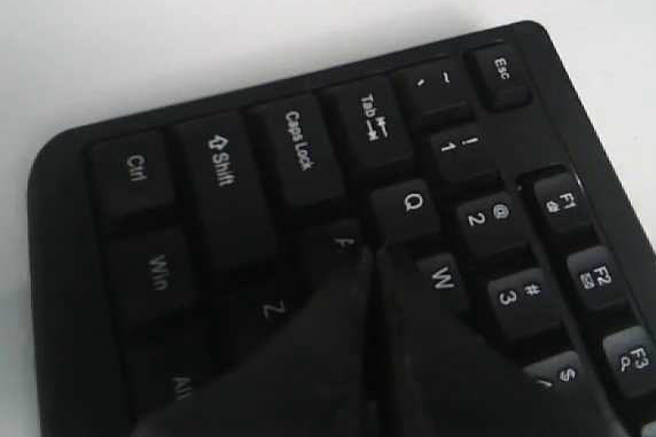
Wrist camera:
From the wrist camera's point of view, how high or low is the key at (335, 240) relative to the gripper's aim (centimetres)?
1 centimetre up.
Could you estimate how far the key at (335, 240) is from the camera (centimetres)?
13 centimetres.
